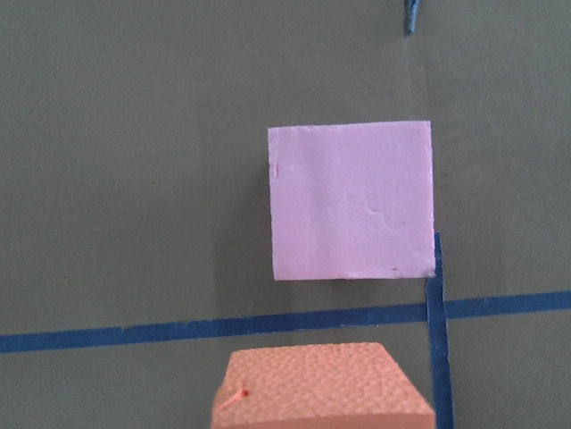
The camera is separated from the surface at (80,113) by 22 centimetres.
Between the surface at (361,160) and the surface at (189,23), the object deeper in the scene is the surface at (189,23).
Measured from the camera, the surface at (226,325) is 22 centimetres away.
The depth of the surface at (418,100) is 21 centimetres.
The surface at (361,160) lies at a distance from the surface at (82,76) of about 16 centimetres.
